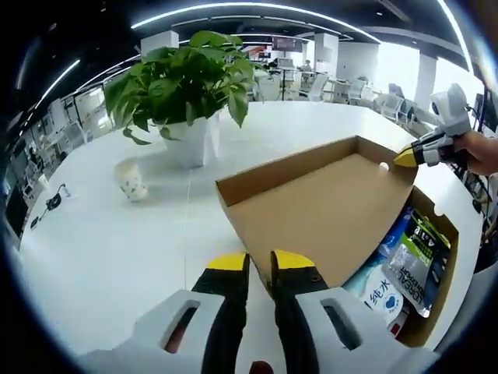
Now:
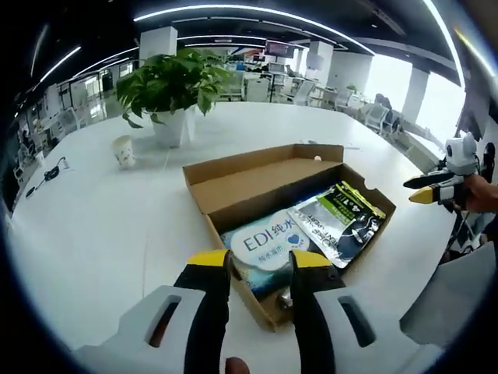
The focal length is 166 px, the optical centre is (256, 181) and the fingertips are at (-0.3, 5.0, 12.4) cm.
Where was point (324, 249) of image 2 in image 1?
[413, 303]
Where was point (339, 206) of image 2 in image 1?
[419, 244]
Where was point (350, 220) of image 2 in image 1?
[430, 260]
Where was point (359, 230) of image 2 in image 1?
[435, 268]
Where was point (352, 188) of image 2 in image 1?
[422, 216]
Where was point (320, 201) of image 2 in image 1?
[404, 243]
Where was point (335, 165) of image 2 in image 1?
[409, 190]
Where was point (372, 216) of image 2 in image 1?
[442, 247]
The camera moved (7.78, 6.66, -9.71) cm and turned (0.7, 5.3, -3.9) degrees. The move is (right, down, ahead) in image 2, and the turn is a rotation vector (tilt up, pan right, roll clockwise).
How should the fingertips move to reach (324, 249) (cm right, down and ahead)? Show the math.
Same point in image 1: (413, 303)
Lens distortion: too large to triangulate
Depth by eye ≈ 18.7 cm
Right of the camera ≈ 8.7 cm
Down from the camera ≈ 8.7 cm
From the fingertips = (right, down, depth) - fingertips = (8.7, 8.7, 18.7) - (-0.3, 5.0, 12.4) = (9.0, 3.7, 6.3) cm
Is that point where the fingertips would close? no
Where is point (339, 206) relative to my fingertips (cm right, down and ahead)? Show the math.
Same point in image 1: (419, 244)
Lens distortion: too large to triangulate
Depth by eye ≈ 25.0 cm
Right of the camera ≈ 14.0 cm
Down from the camera ≈ 4.2 cm
From the fingertips = (right, down, depth) - fingertips = (14.0, 4.2, 25.0) - (-0.3, 5.0, 12.4) = (14.3, -0.8, 12.6) cm
Is that point where the fingertips would close? no
